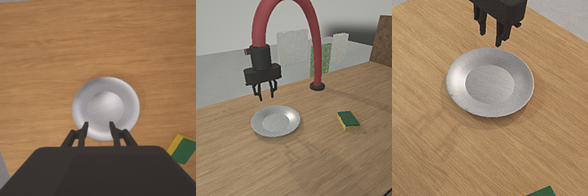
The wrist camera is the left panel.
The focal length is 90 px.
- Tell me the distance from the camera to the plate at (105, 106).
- 281 mm
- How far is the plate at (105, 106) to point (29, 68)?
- 252 mm
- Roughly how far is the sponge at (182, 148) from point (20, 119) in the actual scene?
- 542 mm
